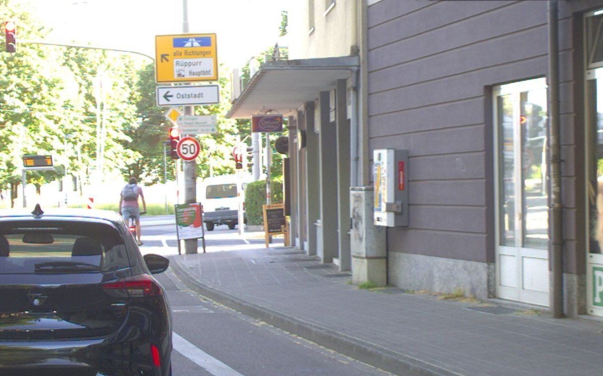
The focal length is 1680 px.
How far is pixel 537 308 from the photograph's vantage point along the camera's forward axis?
59.8ft

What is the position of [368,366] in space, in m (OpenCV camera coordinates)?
(0.61, 1.62, 15.34)

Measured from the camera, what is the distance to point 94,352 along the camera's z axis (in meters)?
9.79

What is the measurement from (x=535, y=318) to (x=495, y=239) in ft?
7.25

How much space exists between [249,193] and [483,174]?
1938 inches

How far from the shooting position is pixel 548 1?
54.0ft

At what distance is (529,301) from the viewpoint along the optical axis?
1868 centimetres

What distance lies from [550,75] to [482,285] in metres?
3.29

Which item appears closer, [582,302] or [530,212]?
[582,302]

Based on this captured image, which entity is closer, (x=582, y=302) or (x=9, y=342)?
(x=9, y=342)

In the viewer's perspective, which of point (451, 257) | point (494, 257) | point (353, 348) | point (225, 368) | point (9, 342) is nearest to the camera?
point (9, 342)

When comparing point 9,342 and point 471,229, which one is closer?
point 9,342

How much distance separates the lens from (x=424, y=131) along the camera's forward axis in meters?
22.3

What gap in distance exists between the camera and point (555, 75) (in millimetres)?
17560

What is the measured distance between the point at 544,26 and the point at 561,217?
2.01 meters

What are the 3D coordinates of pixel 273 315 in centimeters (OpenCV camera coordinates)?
(-35, 158, 2092)

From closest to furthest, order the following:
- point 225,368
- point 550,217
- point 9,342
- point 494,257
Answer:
1. point 9,342
2. point 225,368
3. point 550,217
4. point 494,257

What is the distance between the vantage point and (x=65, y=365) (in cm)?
977

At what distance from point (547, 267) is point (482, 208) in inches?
79.5

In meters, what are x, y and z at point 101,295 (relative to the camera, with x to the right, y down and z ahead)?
(-1.18, 0.63, 9.87)

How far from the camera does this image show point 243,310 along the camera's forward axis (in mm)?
23048

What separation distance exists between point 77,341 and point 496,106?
10.4 metres

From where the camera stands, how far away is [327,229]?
114 ft
